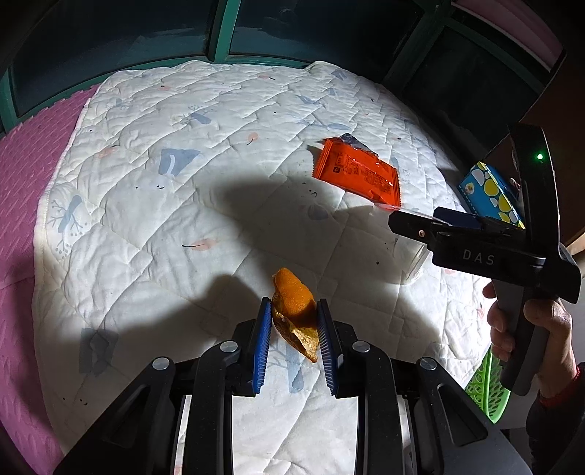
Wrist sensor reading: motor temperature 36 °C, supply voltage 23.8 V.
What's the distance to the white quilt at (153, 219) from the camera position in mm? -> It's 165 mm away.
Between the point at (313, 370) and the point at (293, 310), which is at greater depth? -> It would be the point at (313, 370).
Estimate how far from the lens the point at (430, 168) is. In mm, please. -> Approximately 367 mm.
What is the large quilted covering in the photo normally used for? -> It is normally used to cover a bed and provide warmth.
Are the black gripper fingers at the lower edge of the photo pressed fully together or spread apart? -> Spread apart
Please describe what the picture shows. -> The picture shows black gripper fingers in front of a small orange-brown object over a pale patterned quilt, with a red item lying beyond and a person's hand holding a black device at the right.
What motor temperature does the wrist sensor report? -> 36 °C
